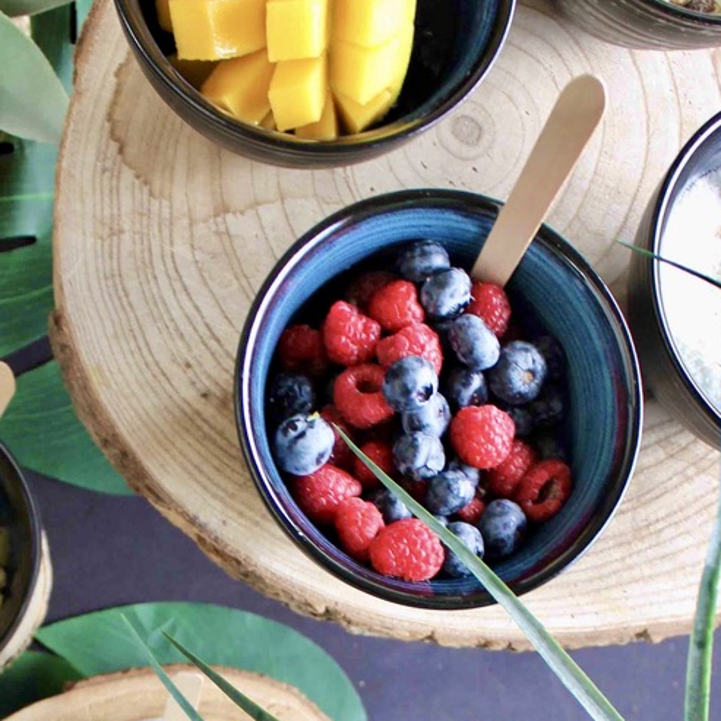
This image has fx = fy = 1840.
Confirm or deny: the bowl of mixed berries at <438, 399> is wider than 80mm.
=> Yes.
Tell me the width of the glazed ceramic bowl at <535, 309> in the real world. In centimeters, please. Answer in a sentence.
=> The width of the glazed ceramic bowl at <535, 309> is 13cm.
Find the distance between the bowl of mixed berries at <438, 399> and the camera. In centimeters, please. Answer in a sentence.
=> The bowl of mixed berries at <438, 399> is at a depth of 60cm.
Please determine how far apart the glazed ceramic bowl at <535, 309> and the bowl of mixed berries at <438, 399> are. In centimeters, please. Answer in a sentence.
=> The estimated distance from the bowl of mixed berries at <438, 399> to the glazed ceramic bowl at <535, 309> is 5cm.
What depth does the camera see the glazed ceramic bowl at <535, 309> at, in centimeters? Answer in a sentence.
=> From where the picture was taken, the glazed ceramic bowl at <535, 309> is about 61cm away.
